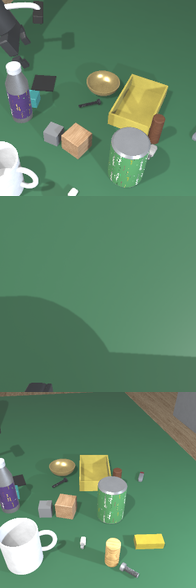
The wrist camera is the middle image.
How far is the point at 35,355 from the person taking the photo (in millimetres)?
145

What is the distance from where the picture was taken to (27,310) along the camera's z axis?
14.7 centimetres

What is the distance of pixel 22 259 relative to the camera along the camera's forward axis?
14.9 cm

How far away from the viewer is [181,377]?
0.425 ft
